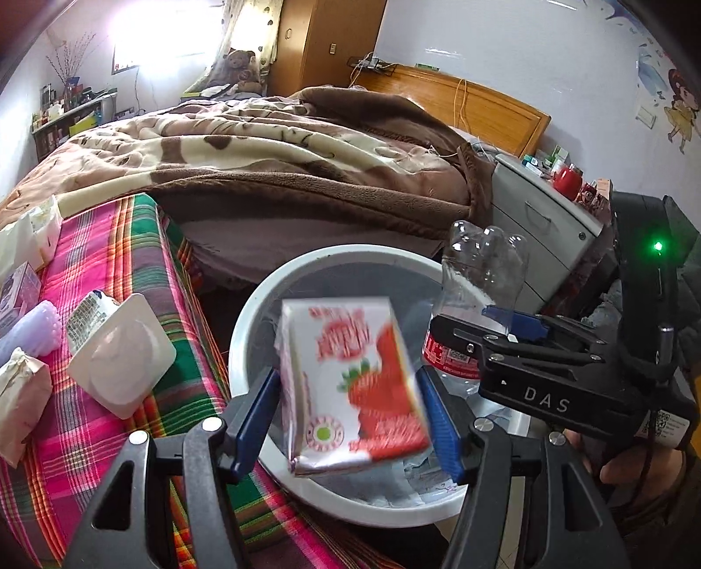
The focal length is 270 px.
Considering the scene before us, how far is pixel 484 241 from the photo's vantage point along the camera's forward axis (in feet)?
0.490

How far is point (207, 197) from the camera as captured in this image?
35.9 centimetres

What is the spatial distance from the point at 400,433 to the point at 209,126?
0.824 m

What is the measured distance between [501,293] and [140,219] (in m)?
0.362

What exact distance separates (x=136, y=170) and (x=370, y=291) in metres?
0.600

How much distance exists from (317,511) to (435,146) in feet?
3.099

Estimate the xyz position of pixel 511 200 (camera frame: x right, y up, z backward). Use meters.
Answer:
(0.513, 0.316, -0.683)

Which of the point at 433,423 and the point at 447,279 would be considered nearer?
the point at 433,423

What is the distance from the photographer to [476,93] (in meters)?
0.897

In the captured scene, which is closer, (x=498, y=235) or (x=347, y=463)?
(x=347, y=463)

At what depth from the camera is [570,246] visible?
0.566m

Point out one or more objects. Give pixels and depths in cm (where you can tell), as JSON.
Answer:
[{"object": "white trash bin", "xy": [245, 333], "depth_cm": 17.6}, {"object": "white square plastic tub", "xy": [127, 353], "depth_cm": 11.2}, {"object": "lilac foam sleeve", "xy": [30, 333]}, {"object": "plaid bedcover", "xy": [132, 246], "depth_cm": 20.8}, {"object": "foil-topped packet", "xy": [87, 315]}, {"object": "crumpled paper bag", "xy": [22, 393]}]

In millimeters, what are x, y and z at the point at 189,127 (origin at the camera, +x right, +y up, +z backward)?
(-461, 518, -575)

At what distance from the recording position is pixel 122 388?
0.364 ft

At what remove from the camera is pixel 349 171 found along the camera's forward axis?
56.9 cm

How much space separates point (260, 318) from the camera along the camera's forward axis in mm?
196

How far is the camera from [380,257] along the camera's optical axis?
0.873ft

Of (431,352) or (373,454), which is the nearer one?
(373,454)
